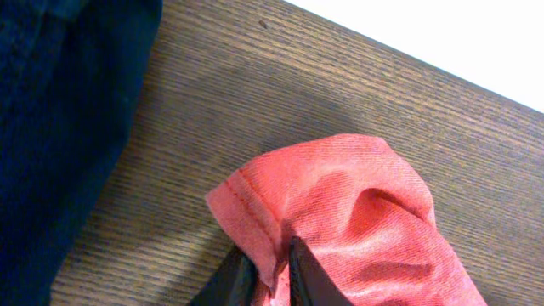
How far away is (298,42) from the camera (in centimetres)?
12.8

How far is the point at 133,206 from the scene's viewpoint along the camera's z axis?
0.346 feet

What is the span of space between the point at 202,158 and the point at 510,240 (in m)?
0.16

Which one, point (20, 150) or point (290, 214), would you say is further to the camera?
point (290, 214)

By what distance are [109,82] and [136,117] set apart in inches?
0.87

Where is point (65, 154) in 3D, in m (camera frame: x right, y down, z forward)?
(-0.061, 0.000, 0.081)

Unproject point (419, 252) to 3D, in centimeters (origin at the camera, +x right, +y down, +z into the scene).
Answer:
(6.0, 4.0, 11.2)

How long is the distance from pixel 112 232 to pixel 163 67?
68mm

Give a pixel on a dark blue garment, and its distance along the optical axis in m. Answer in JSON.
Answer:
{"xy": [59, 127], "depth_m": 0.080}

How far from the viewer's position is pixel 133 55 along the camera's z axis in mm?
93

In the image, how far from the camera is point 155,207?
107 millimetres

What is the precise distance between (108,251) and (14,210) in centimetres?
3.6

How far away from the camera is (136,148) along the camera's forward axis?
108 mm

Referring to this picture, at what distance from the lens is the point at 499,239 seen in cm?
14.4

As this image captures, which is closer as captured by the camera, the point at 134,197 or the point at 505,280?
the point at 134,197

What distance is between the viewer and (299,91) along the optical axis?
0.13 metres

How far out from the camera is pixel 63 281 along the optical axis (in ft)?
0.32
